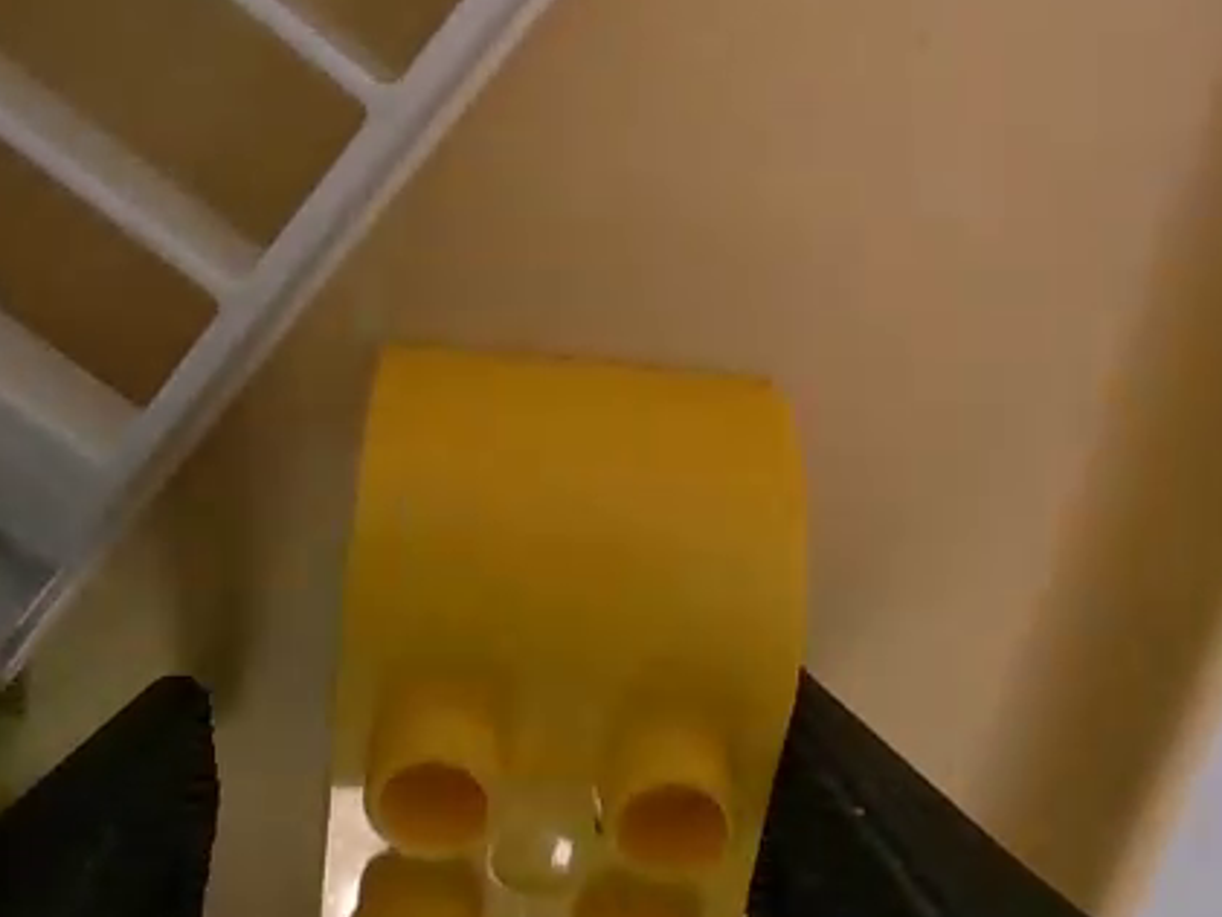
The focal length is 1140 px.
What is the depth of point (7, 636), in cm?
8.0
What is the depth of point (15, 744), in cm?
10.1
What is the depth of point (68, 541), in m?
0.077
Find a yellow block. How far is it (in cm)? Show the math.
Pixel: (584, 517)
Edge pixels: (337, 673), (792, 702)
Size in the image = √((792 − 337)² + (702 − 673)²) = 456 px
True size ≈ 3.1 cm
Depth = focal length × true size / size in the image = 1140 × 3.1 / 456 = 7.8 cm
